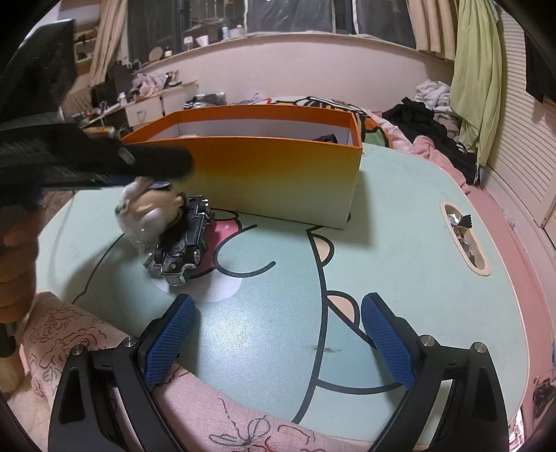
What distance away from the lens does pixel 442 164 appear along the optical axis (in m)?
0.55

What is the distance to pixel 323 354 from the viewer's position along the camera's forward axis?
98 mm

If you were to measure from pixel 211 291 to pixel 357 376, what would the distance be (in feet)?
0.32

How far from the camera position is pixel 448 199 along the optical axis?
201 millimetres

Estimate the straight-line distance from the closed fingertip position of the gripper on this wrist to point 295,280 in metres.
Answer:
0.01

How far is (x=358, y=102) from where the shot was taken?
109.5cm

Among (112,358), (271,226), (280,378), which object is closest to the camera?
(112,358)

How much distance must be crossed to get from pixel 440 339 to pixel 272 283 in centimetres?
11.6

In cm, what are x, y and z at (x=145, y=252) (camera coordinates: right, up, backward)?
(-8.9, -1.1, -12.5)

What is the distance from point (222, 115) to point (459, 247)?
302mm

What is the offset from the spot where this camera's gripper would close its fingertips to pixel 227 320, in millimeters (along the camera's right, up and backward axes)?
(-30, -11, 16)

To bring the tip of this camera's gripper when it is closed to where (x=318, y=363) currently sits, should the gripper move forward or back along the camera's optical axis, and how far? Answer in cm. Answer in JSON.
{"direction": "back", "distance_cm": 3.5}

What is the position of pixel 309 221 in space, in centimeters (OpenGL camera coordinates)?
(2.4, 1.1, -16.7)

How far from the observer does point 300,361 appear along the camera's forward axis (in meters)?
0.10

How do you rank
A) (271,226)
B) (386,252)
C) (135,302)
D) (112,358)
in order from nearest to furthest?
(112,358), (135,302), (386,252), (271,226)

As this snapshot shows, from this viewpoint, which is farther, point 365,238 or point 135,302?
point 365,238

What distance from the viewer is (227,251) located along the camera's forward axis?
151 millimetres

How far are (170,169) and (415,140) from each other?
2.950 ft

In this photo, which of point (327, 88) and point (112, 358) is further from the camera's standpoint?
point (327, 88)

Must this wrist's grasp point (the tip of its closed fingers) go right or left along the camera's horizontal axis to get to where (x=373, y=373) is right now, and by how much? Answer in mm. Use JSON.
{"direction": "right", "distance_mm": 48}

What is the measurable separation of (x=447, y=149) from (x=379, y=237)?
90.7cm

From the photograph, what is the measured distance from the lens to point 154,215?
0.385 ft

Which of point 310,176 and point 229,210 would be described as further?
point 229,210

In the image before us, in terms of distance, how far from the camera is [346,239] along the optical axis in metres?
0.16

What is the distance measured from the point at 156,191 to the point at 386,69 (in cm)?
144.4

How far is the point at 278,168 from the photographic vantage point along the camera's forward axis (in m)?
0.14

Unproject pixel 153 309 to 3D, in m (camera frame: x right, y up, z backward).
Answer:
(-0.080, -0.047, -0.116)
